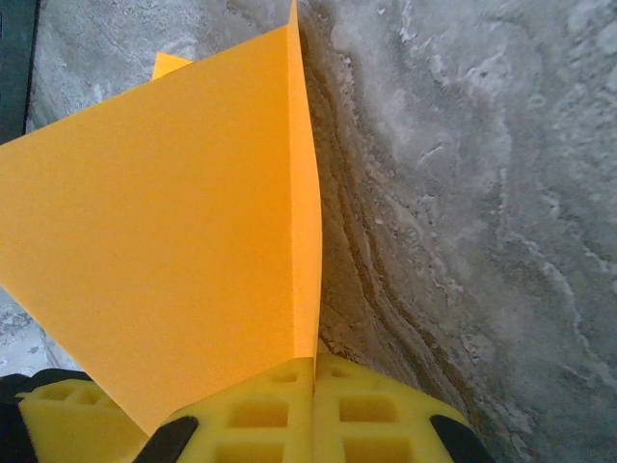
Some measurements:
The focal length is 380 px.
* **proximity winner the surface at <336, 419> vs the surface at <294, 188>:** the surface at <336, 419>
* **d(the surface at <180, 234>, the surface at <66, 139>):** 3.8cm
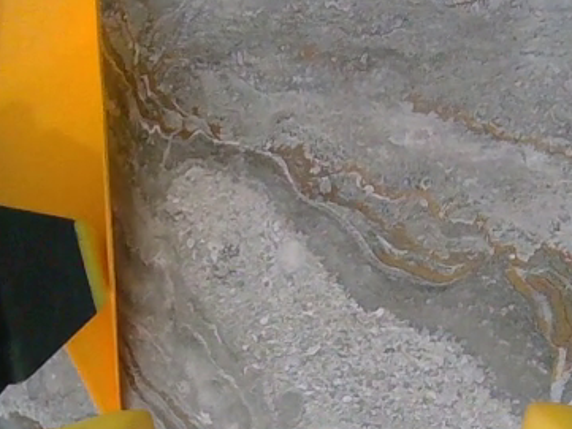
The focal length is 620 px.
* **proximity winner the surface at <57, 119> vs the surface at <450, 358>:** the surface at <450, 358>
* **d(the surface at <390, 106>, the surface at <499, 108>):** 3.7cm
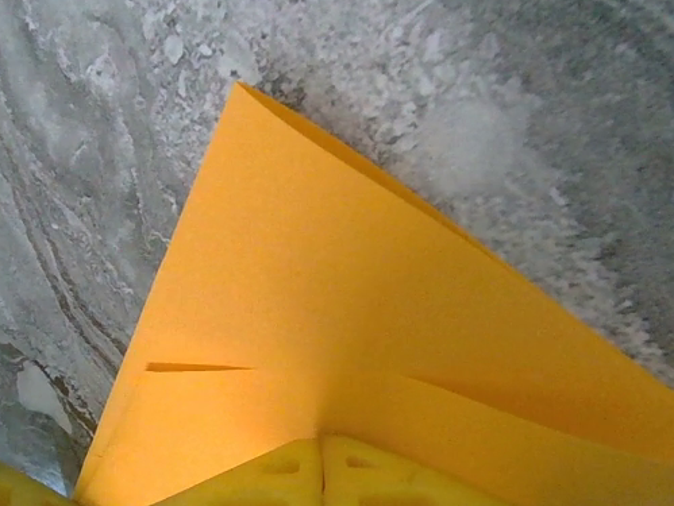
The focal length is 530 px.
* **proximity winner the surface at <106, 342> vs the surface at <500, 211>:** the surface at <500, 211>
* **d(the surface at <88, 479>, the surface at <500, 211>):** 12.5cm
